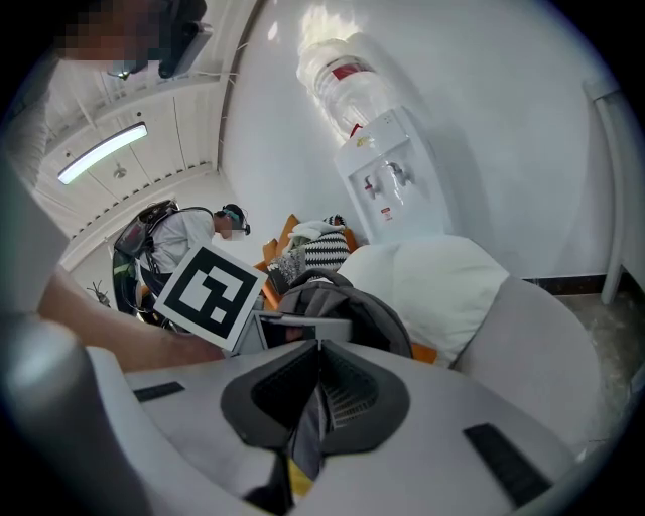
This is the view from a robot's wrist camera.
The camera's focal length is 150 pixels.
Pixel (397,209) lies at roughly 17.6 in from the camera.
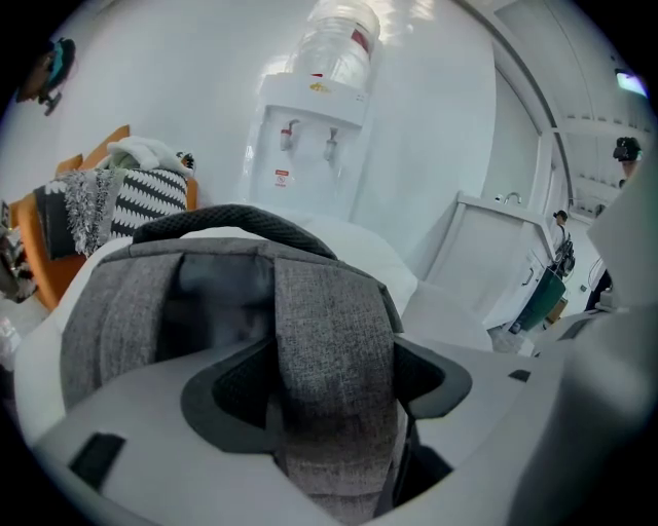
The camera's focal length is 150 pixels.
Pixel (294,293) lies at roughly 3.3 in from the camera.
